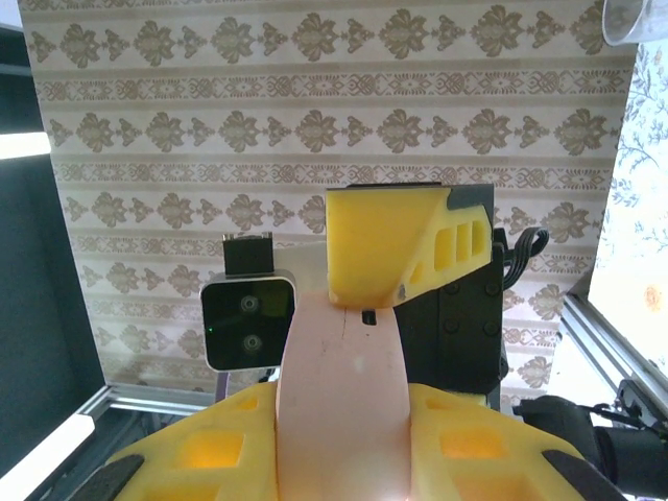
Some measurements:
Operator: Relative to the camera, is pixel x=223, y=67 farther off than pixel x=189, y=332?
Robot: no
Operator: Relative to the camera, is pixel x=89, y=282 farther off than pixel x=405, y=420?
Robot: yes
Operator: Relative to the camera, is pixel x=34, y=310 farther off than pixel x=468, y=404?
Robot: yes
Operator: Find the depth of pixel x=516, y=447.
Robot: approximately 69 millimetres
Operator: Estimate how far pixel x=89, y=282 lies from pixel x=223, y=67 in the physical scene.
Robot: approximately 523 millimetres
